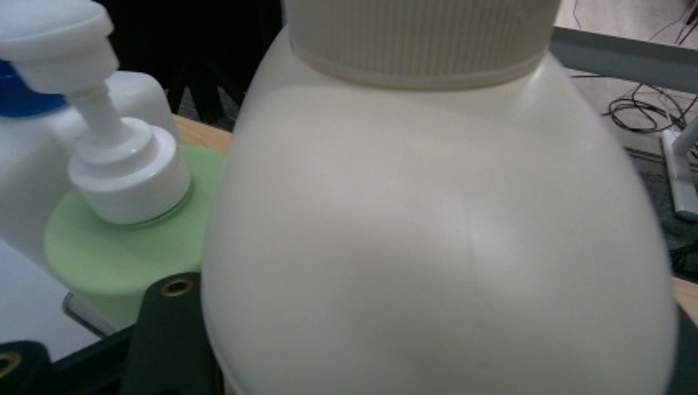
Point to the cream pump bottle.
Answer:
(445,231)

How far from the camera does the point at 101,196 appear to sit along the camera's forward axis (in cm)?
11.8

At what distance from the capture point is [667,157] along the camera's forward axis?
1.347m

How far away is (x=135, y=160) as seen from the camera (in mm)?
119

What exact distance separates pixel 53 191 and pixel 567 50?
62.20 inches

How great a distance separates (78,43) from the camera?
0.304 ft

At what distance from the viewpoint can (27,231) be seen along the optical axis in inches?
6.11

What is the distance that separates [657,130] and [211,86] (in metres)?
1.831

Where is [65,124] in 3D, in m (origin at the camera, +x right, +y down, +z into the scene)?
(-0.119, -0.031, 0.150)

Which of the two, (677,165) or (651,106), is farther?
(651,106)

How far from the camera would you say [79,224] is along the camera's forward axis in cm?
13.3

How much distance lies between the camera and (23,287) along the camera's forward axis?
32.2cm

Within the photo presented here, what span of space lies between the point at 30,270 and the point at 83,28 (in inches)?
13.86

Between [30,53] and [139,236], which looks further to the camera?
[139,236]

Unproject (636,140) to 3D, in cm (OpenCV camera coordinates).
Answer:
(116.3, -22.7, 143.3)

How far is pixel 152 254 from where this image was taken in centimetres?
12.5

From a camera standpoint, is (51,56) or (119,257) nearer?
(51,56)
